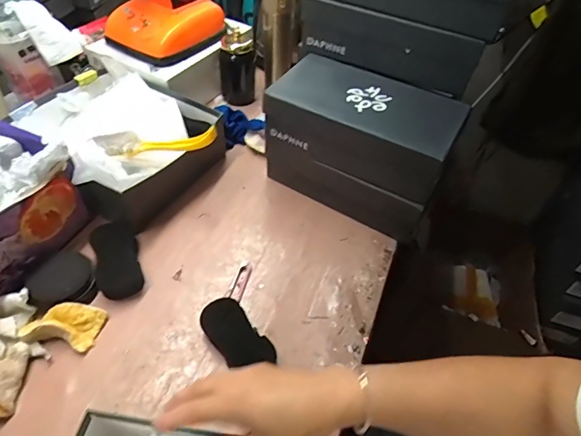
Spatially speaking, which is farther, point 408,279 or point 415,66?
point 408,279

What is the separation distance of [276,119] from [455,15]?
1.003 feet

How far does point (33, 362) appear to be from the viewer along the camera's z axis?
54.7cm

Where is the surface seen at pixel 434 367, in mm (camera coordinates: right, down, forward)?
(128, 132, 372)

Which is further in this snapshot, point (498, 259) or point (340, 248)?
point (498, 259)

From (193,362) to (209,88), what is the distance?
613 millimetres

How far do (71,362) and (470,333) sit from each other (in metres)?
0.82

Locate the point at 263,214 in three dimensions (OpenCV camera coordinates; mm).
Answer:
(-48, -7, 753)

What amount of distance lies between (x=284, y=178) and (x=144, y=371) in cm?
40.0

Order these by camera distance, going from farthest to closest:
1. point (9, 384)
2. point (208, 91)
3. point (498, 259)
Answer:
point (498, 259)
point (208, 91)
point (9, 384)

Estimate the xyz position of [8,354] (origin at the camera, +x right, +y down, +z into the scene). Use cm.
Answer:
(-36.5, 17.7, 54.3)

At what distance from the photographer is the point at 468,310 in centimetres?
99.6

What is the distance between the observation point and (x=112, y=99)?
2.752 ft

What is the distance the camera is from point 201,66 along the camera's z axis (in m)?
0.91

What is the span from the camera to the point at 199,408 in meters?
0.33

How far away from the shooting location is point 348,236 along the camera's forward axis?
2.344 feet

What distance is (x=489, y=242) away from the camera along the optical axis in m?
1.16

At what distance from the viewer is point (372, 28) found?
676mm

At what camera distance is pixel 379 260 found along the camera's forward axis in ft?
2.25

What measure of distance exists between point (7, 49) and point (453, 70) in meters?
0.77

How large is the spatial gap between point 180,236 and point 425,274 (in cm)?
59.1

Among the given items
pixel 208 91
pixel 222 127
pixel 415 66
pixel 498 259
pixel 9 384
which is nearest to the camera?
pixel 9 384

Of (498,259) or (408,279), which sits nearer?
(408,279)
